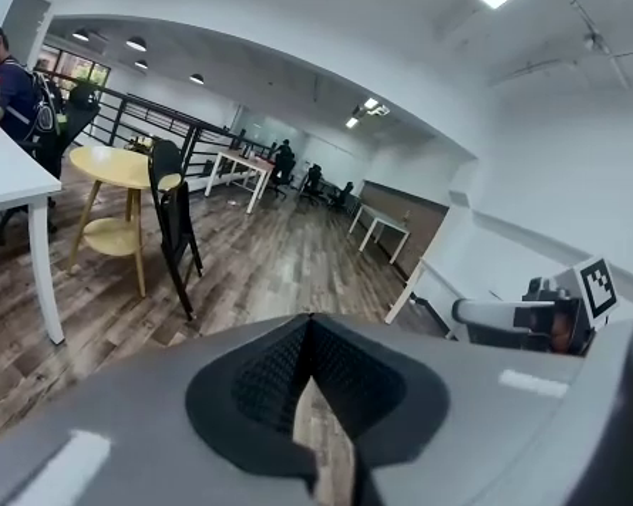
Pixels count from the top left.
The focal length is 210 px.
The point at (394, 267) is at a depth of four hundred two centimetres.
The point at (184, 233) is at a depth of one hundred twenty-eight centimetres.
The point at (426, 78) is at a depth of one hundred eighty-nine centimetres.
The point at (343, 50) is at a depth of one hundred seventy-four centimetres.
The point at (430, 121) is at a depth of two hundred eight centimetres.
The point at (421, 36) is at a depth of one hundred sixty-six centimetres.
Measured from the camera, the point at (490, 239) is two hundred seventeen centimetres away.
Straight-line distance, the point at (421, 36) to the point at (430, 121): one hundred sixteen centimetres.
